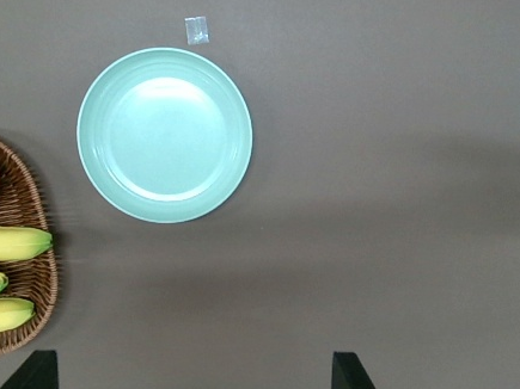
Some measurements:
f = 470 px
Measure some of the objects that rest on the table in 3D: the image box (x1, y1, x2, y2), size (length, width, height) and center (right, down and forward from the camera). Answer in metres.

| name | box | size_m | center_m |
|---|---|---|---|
| turquoise plate | [78, 48, 252, 223] | [0.194, 0.192, 0.019] | [-0.108, -0.067, 0.528] |

